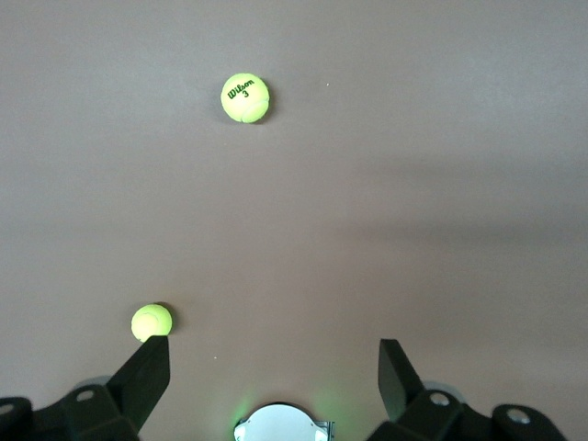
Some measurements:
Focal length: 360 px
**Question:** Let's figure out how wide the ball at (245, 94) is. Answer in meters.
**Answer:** 0.066m.

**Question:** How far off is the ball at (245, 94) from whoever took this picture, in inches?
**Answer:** 19.3in.

